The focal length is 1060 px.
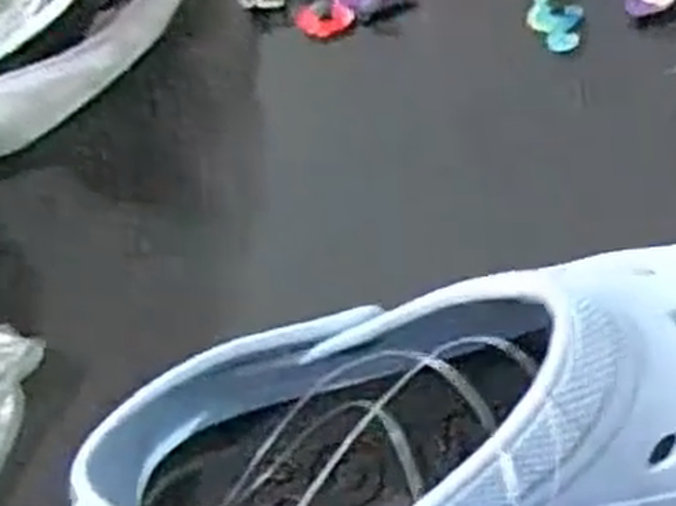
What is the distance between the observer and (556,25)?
516 millimetres

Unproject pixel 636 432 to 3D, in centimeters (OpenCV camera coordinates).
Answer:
(7.1, 4.3, 24.0)

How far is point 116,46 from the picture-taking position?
0.490m

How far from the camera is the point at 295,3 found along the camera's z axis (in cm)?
55.9

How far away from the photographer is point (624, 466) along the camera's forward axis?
0.794 ft

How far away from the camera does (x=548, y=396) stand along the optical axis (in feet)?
0.767

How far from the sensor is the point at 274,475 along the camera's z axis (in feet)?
0.979

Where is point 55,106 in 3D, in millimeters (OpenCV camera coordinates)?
(-113, -58, 463)

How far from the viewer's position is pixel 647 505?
25.0 centimetres

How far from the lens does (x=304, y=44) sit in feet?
1.772

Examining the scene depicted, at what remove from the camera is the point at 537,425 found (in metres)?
0.234
